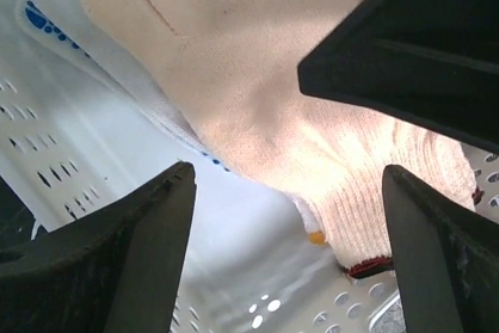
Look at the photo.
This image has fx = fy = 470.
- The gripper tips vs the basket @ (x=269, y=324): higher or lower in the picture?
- higher
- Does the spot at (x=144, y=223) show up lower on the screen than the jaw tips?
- yes
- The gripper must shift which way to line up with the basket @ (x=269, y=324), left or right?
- left
